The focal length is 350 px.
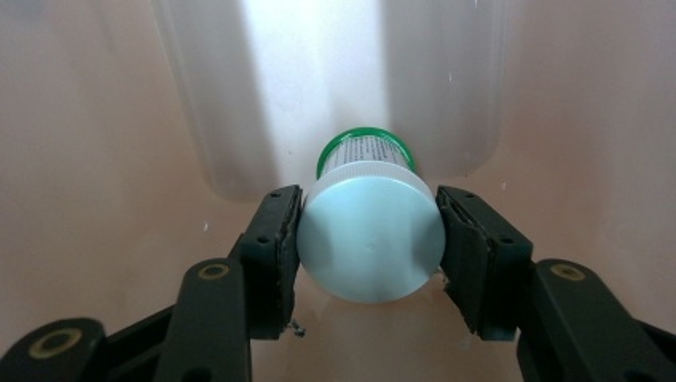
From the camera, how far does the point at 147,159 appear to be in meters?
0.166

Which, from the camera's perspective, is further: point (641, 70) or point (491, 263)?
point (641, 70)

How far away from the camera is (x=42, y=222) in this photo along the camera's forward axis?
0.581 feet

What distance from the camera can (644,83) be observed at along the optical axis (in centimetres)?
15.9

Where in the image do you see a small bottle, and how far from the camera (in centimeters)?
(370,245), 7.8 centimeters

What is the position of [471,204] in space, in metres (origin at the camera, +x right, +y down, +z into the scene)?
(0.033, 0.003, 0.085)

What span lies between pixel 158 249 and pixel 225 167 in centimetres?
6.2

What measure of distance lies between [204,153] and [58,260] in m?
0.106

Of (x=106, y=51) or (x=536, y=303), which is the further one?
(x=106, y=51)

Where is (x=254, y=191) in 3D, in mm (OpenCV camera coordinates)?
(-42, 1, 174)

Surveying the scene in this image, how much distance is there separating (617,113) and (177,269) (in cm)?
23.8

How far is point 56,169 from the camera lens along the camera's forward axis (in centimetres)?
16.6

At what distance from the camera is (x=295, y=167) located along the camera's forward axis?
17.0cm

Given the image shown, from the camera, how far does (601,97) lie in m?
0.161

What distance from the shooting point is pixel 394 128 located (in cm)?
16.4

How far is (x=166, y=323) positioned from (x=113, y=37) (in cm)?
13.5

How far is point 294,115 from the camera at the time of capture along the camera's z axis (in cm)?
16.0

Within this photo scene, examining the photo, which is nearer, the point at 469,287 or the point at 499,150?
the point at 469,287
